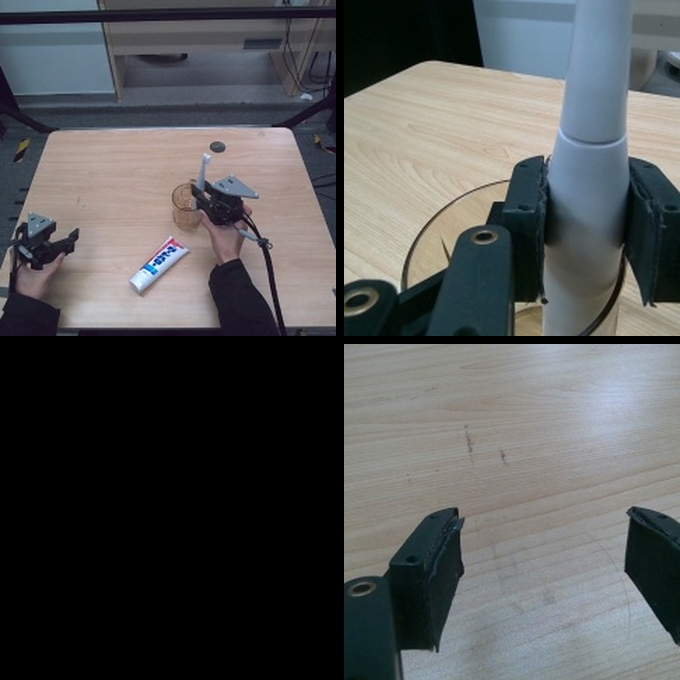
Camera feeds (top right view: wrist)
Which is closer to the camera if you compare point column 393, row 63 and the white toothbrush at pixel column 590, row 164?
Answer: white toothbrush at pixel column 590, row 164
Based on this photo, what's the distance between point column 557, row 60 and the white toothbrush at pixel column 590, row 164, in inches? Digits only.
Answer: 57.9
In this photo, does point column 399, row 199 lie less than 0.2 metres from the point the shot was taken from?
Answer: no
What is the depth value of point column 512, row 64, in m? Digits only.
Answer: 1.610
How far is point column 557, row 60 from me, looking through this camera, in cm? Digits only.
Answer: 145.8
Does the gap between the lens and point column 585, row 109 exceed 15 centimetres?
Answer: no
